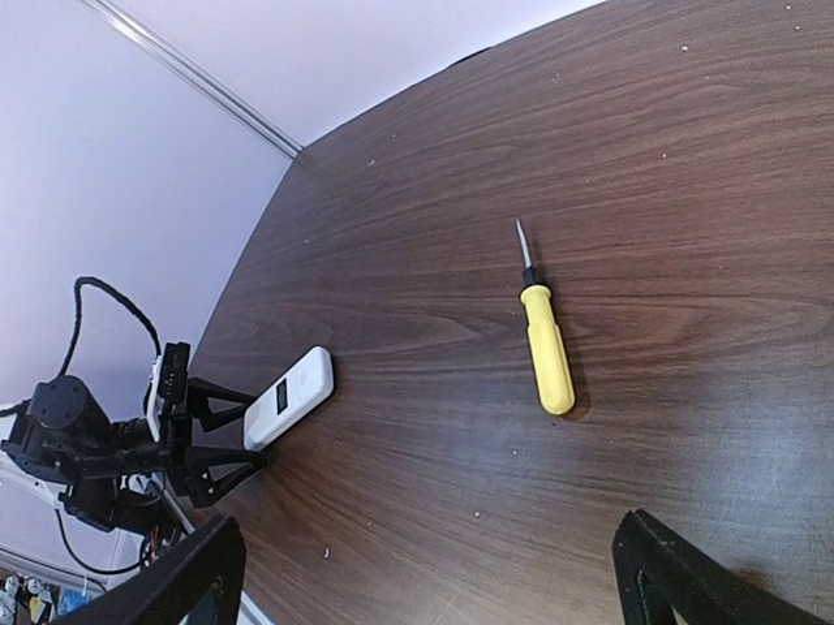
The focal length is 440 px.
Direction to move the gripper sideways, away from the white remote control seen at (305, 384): right.
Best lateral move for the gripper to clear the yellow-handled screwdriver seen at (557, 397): left.
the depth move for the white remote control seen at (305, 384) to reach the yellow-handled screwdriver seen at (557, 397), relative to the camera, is closer
